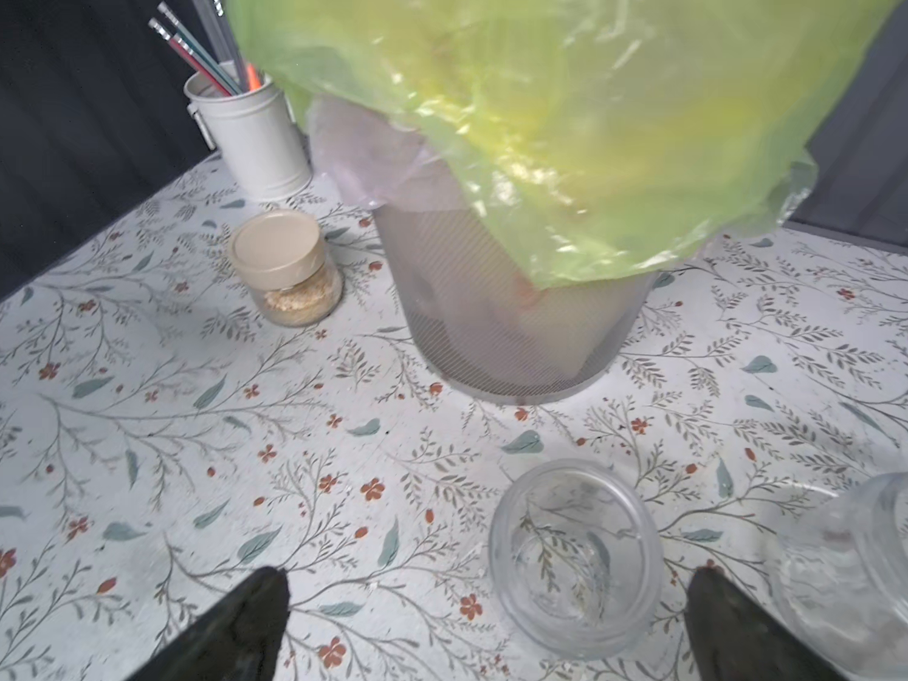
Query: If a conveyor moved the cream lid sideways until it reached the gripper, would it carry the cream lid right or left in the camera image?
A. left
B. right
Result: B.
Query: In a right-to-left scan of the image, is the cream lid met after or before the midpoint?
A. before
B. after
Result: B.
